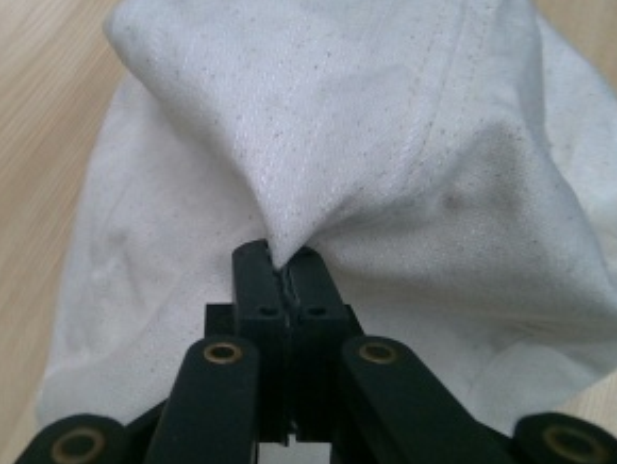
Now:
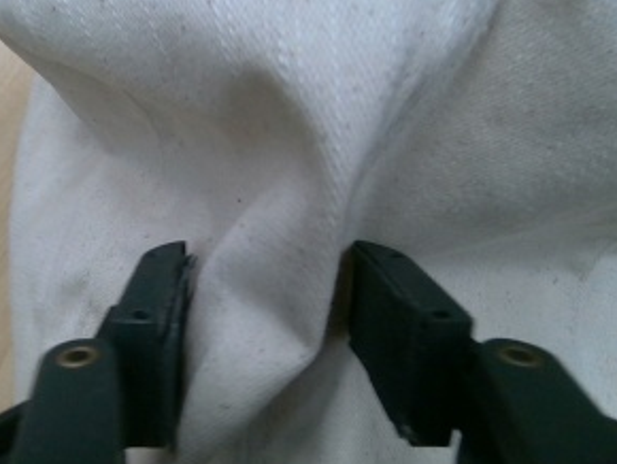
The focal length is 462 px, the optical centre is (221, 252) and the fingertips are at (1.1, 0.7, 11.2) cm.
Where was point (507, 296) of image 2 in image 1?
[433, 350]
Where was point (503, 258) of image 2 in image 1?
[442, 322]
